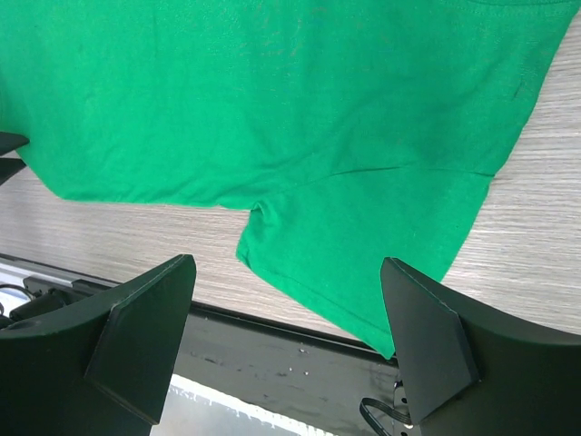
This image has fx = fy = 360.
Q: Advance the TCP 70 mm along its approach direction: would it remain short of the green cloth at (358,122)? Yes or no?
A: yes
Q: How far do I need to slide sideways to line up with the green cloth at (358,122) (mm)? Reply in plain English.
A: Something like 50 mm right.
